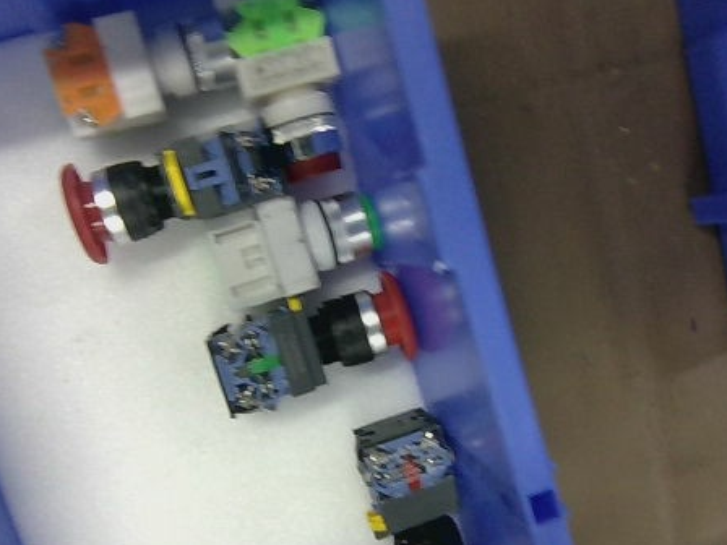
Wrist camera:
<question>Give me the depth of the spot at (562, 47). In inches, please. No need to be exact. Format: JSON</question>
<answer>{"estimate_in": 14}</answer>
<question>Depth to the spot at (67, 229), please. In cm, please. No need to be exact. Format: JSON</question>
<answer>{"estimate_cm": 30}</answer>
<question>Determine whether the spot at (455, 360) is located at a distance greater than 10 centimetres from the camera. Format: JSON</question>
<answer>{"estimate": true}</answer>
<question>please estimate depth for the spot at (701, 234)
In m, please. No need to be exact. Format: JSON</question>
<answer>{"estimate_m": 0.37}</answer>
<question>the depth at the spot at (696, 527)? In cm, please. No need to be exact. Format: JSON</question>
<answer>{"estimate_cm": 38}</answer>
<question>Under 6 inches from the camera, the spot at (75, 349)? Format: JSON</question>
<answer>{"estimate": false}</answer>
